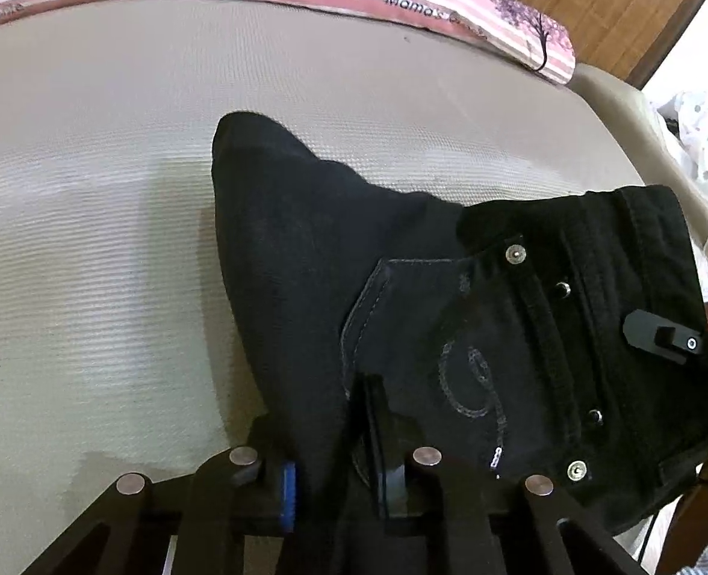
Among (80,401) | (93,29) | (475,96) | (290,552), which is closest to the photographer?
(290,552)

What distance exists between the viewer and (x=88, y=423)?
0.122 metres

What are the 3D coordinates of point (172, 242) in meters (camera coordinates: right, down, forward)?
(-0.092, -0.023, 0.172)

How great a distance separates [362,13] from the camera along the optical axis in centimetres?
34.7

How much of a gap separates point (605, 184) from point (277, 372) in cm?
48.5

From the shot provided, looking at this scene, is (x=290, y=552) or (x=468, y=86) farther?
(x=468, y=86)

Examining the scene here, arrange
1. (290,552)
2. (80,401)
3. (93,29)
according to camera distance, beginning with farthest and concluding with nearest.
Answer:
(93,29) → (80,401) → (290,552)

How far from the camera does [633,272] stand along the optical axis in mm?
157

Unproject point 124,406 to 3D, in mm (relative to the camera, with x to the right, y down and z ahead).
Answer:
(-98, 52, 132)

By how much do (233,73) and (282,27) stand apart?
0.104 m

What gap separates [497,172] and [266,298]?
0.259 m

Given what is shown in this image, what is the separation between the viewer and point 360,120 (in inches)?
10.25

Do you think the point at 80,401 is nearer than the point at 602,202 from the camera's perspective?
Yes

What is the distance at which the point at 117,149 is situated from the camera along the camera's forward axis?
0.596 ft

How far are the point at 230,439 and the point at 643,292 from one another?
0.705 ft

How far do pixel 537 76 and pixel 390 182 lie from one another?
46.5cm

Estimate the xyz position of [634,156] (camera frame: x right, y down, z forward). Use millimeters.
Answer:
(592, -271, 576)

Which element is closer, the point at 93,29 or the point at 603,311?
the point at 603,311

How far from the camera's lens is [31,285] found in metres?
0.133

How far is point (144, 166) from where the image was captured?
0.602ft

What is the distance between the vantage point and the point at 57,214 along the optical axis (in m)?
0.152

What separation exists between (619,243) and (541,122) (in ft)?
0.999

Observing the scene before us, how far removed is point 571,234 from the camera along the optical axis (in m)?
0.159
